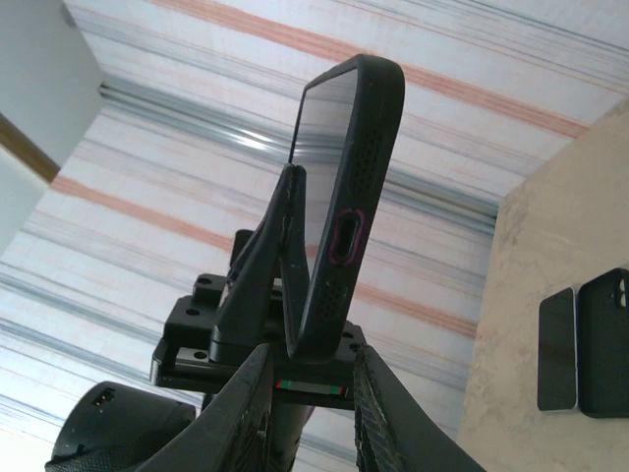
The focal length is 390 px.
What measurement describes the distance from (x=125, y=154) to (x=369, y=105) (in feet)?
3.029

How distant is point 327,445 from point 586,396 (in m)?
0.447

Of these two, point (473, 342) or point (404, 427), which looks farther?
point (473, 342)

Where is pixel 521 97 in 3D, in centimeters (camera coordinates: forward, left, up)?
(57.8, -31.5, 20.4)

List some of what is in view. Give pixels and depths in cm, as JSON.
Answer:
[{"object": "empty case", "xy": [601, 342], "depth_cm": 40.6}]

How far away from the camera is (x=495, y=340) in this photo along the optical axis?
2.086 feet

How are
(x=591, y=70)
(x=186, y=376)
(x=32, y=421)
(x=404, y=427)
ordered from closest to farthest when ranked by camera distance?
(x=404, y=427) < (x=186, y=376) < (x=591, y=70) < (x=32, y=421)

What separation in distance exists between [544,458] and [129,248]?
2.542 ft

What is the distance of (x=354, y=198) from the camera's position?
7.9 centimetres

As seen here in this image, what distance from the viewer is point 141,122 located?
0.905 m

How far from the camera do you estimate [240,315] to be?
0.162 metres

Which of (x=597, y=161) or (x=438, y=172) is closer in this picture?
(x=597, y=161)

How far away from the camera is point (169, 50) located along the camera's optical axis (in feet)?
2.449

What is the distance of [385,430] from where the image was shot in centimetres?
6.2

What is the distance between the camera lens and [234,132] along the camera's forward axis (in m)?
0.886

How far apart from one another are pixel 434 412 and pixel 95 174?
2.829 ft

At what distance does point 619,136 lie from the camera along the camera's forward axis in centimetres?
50.2

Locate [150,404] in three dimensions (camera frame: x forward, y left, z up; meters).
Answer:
(0.223, 0.093, -0.099)
